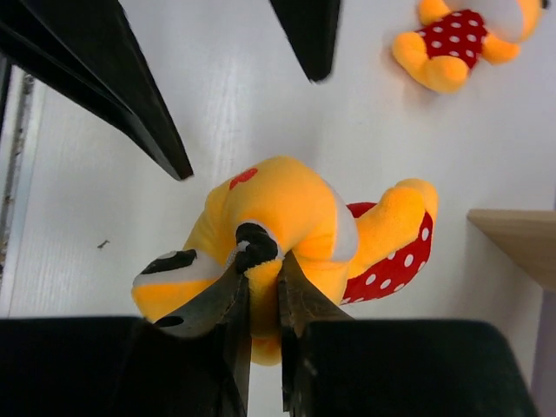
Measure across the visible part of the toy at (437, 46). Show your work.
True size ≈ 14.4 cm
Opposite edges: (393, 46), (519, 46)
Size in pixels = 519 − 393 = 126 px
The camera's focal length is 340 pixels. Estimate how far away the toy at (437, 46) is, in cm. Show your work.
Distance = focal length × true size / size in pixels = 340 × 14.4 / 126 = 38.9 cm
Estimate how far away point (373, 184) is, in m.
0.435
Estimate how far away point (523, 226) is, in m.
0.414
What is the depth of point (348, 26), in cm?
41.9
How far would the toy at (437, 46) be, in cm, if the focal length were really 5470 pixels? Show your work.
Distance = focal length × true size / size in pixels = 5470 × 14.4 / 126 = 625.1 cm
